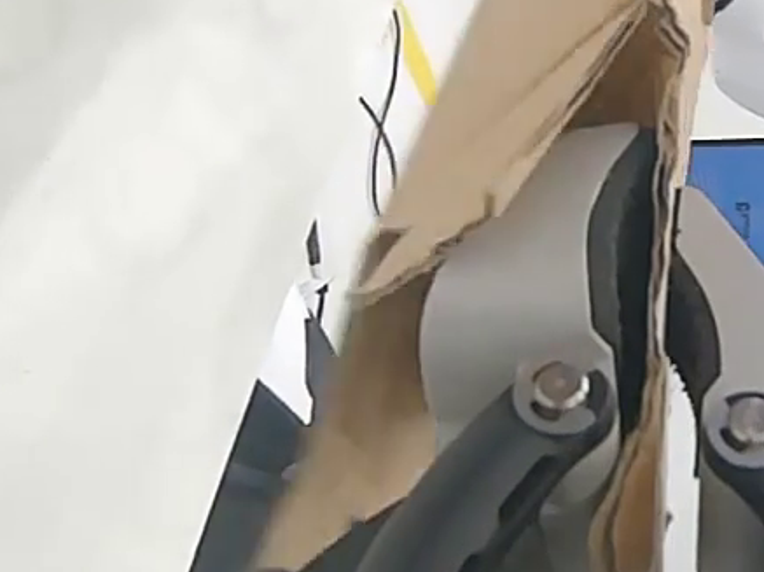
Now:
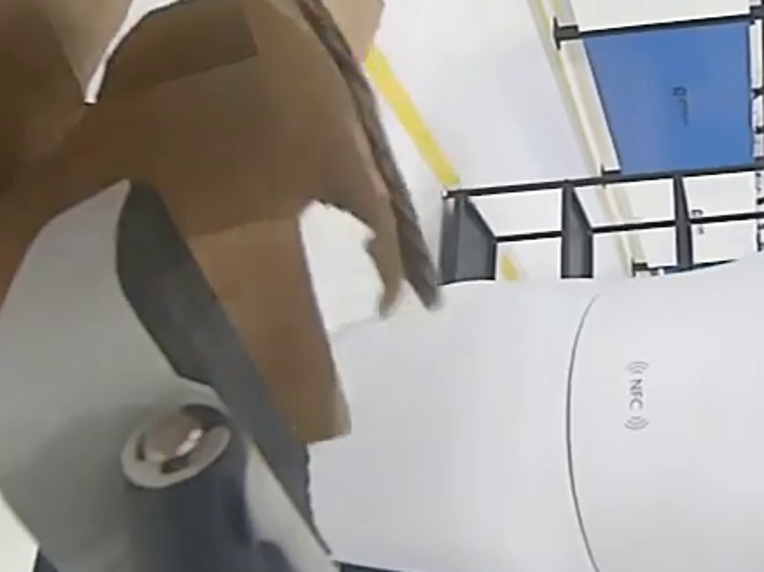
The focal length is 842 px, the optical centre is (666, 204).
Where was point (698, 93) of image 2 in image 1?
[761, 209]
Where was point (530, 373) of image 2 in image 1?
hidden
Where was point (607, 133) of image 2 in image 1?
hidden
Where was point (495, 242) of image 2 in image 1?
hidden
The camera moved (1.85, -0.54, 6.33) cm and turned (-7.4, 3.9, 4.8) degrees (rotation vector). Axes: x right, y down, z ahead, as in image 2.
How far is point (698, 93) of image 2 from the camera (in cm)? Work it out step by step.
Same point in image 1: (761, 209)
Lens distortion: small
Corrected for the turn = (761, 209) rotated by (7.4, -3.9, -4.8) degrees = (699, 94)
Disparity in x = 699 - 698 = 1 px, too small to triangulate
Depth by eye: about 415.9 cm
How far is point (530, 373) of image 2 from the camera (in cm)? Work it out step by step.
Same point in image 1: hidden, so can't triangulate
Depth by eye: about 47.6 cm
